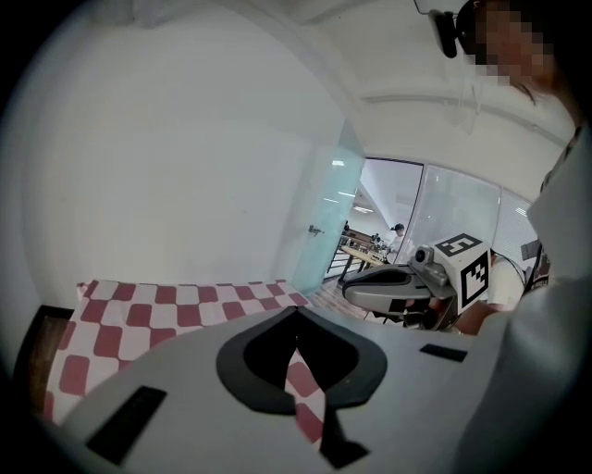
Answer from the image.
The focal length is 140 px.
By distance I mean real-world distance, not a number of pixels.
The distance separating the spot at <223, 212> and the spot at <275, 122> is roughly 83 centimetres.
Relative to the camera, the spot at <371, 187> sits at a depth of 281 centimetres.
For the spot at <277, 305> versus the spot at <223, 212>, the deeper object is the spot at <223, 212>.
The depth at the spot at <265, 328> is 7 centimetres.
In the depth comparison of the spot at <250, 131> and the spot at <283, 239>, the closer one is the spot at <250, 131>.
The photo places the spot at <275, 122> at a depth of 94 centimetres.
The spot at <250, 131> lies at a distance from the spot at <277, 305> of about 112 centimetres.
